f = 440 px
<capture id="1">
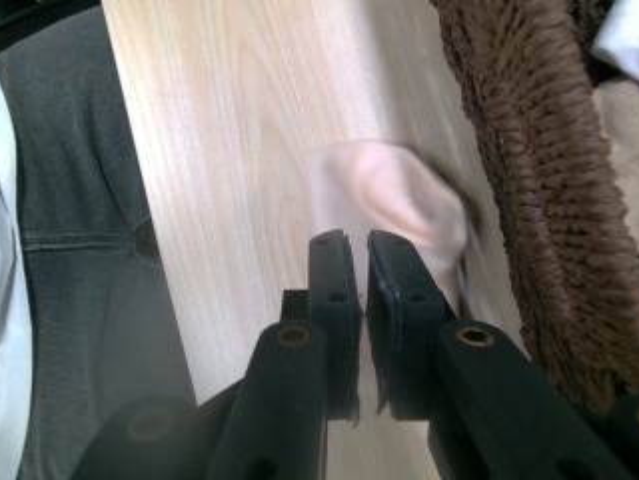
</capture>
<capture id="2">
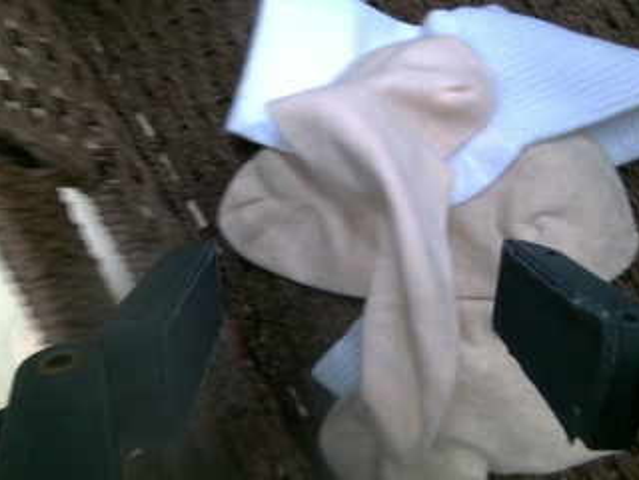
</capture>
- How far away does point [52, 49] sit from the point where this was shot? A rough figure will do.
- Point [52, 49] sits 17 centimeters from the camera.
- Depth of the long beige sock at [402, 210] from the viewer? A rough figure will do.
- The distance between the lens and the long beige sock at [402, 210] is 14 centimeters.
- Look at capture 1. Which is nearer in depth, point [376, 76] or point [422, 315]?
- Of point [376, 76] and point [422, 315], nearest the camera position is point [422, 315].
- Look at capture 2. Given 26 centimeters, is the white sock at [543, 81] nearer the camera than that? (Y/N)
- Y
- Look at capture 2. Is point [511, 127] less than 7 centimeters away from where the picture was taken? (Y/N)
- N
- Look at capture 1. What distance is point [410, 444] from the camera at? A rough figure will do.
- By my estimate, point [410, 444] is 19 centimeters from the camera.
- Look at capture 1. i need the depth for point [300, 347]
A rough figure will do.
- The distance between the lens and point [300, 347] is 7 centimeters.
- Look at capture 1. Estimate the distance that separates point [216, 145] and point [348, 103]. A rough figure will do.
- Point [216, 145] and point [348, 103] sit about 7 centimeters from each other.
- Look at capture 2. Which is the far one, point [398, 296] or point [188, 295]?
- Comparing point [398, 296] with point [188, 295], the object at greater depth is point [398, 296].
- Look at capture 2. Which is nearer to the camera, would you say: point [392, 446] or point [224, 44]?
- Weighing point [392, 446] against point [224, 44] for camera distance, the nearer is point [392, 446].
